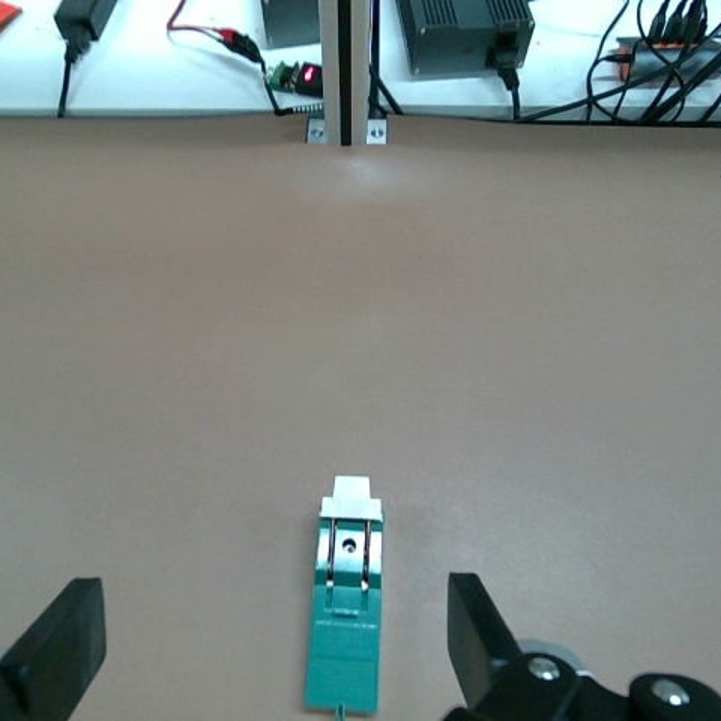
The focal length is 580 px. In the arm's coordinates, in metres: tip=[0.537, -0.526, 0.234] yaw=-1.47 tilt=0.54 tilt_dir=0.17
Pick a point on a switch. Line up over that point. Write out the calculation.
Switch: pixel (346, 618)
Spot straight below the gripper: (315, 617)
Error right in the image ≈ 0.018 m
Error up in the image ≈ -0.001 m
Image right, in the arm's axes = (cos(yaw), sin(yaw)) = (cos(-1.47), sin(-1.47)) = (0.101, -0.995)
Image up, in the arm's axes = (-sin(yaw), cos(yaw)) = (0.995, 0.101)
Move = error right × image right + error up × image up = 0.018 × (0.101, -0.995) + (-0.001) × (0.995, 0.101) = (0.001, -0.018) m
New position = tip + move = (0.537, -0.526) + (0.001, -0.018) = (0.538, -0.544) m
Distance to move = √(0.001² + (-0.018)²) = 0.018 m
Lined up before moving (within 0.02 m)? 0.018 < 0.02, so yes
